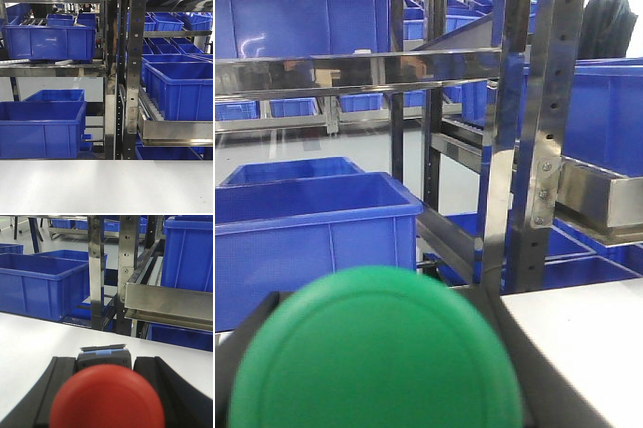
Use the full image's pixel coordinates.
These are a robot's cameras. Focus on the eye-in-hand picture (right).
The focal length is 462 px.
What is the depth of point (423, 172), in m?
1.419
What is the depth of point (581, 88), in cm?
81.2
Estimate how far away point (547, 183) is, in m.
0.759
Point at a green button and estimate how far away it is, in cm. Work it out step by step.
Position in the image: (375, 374)
Edge pixels: (243, 357), (508, 357)
Size in pixels = 508 - 243 = 265 px
Actual size: about 4.4 cm
Distance = focal length * actual size / size in pixels = 462 * 4.4 / 265 = 7.7 cm
